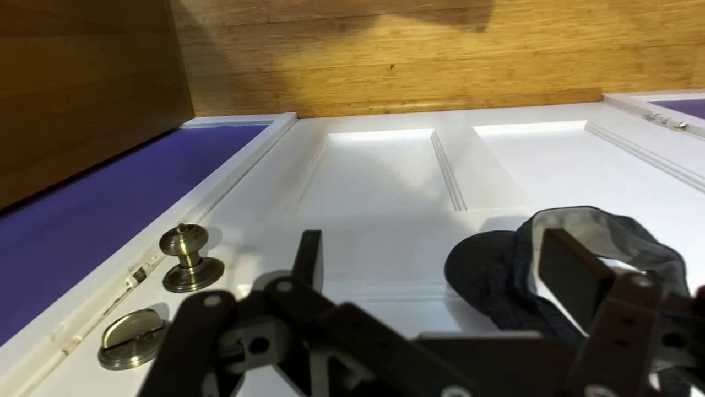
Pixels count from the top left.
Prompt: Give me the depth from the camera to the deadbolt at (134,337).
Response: about 37.5 cm

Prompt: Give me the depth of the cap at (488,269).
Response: about 38.3 cm

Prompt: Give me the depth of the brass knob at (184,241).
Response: about 45.8 cm

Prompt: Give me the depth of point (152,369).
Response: about 8.5 cm

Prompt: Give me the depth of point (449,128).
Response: about 110.7 cm

